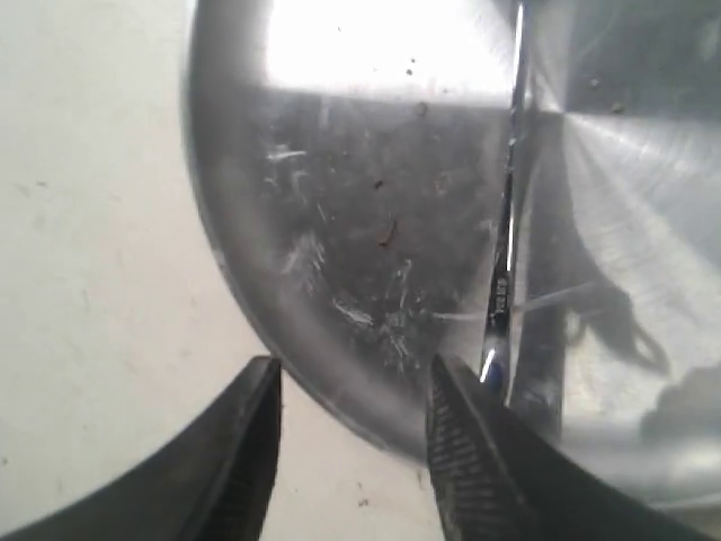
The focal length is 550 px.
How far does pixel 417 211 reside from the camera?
0.198 m

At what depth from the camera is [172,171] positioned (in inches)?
8.67

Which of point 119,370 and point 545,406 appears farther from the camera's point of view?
point 119,370

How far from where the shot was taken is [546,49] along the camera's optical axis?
18.0 cm

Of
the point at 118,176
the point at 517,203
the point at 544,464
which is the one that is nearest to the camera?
the point at 544,464

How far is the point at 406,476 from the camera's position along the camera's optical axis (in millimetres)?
212

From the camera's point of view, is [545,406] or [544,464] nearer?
[544,464]

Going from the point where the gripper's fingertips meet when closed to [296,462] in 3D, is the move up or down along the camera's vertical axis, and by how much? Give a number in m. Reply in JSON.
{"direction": "down", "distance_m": 0.054}

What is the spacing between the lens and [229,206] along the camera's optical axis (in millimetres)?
207

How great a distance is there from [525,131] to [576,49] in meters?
0.029

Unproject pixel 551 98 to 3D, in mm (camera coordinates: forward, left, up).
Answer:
(182, -63, 49)

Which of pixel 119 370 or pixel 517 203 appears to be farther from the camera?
pixel 119 370

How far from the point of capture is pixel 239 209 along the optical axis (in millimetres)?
207

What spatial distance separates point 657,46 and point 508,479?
0.153 metres

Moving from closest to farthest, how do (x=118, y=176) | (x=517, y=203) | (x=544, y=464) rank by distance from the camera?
(x=544, y=464) < (x=517, y=203) < (x=118, y=176)

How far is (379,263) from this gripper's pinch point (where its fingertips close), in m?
0.088

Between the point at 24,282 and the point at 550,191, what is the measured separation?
22.2cm

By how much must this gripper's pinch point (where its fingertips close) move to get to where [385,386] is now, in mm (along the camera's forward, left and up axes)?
(85, -10, -19)

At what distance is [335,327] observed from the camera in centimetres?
20.8

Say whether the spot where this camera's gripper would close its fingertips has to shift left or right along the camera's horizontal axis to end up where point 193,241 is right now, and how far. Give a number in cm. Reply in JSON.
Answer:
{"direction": "left", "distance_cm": 6.6}

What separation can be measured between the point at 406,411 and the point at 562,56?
13.3 cm

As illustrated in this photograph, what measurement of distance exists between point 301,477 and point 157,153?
0.141m

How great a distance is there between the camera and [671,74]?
172 millimetres

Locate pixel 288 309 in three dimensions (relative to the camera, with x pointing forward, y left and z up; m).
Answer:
(0.208, 0.026, -0.023)

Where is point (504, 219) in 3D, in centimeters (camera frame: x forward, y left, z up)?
(19.1, -5.0, 1.0)

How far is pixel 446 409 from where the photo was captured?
0.329 feet

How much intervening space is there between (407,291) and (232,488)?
131mm
